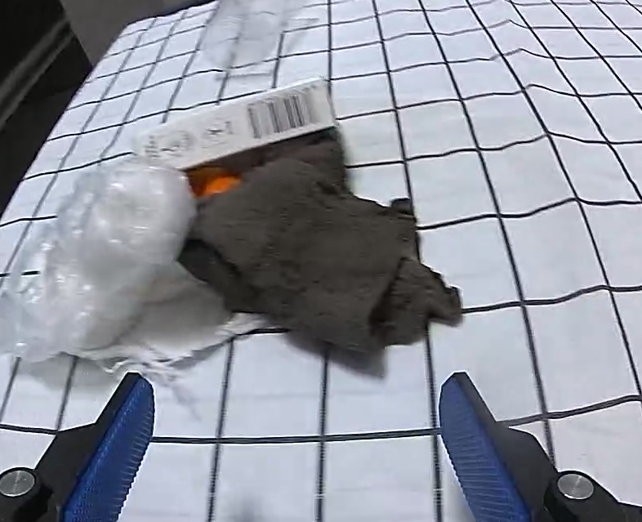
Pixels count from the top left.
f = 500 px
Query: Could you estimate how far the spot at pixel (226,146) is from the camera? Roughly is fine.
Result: It's 231 millimetres away.
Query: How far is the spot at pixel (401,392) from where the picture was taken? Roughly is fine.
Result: Depth: 175 millimetres.
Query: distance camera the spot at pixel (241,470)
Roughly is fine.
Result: 167 millimetres from the camera.
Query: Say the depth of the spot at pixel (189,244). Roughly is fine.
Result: The camera is 188 millimetres from the spot at pixel (189,244).
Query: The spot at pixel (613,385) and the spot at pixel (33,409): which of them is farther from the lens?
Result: The spot at pixel (33,409) is the farther one.
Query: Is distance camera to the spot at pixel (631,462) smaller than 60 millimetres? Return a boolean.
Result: false
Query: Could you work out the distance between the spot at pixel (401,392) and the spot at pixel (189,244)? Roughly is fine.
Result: It's about 96 millimetres.
